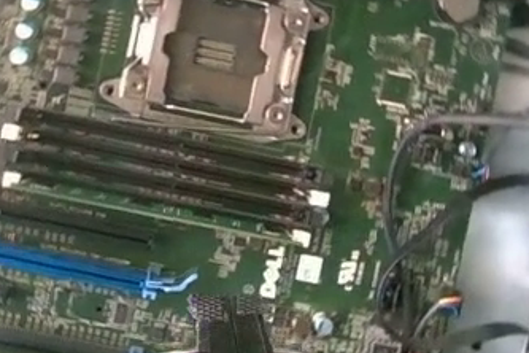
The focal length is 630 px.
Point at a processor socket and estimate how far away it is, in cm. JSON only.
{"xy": [215, 54], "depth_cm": 31.1}
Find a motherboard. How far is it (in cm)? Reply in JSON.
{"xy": [172, 58], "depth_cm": 31.0}
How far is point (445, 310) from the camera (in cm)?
30.5
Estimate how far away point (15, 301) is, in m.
0.311
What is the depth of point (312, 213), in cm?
30.3
